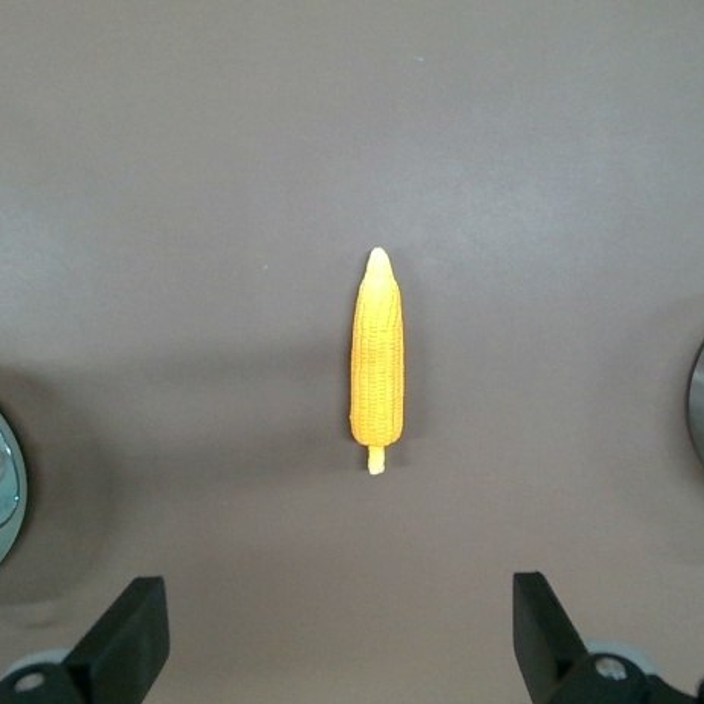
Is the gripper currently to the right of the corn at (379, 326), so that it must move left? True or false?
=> false
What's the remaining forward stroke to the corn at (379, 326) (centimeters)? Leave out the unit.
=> 35.9
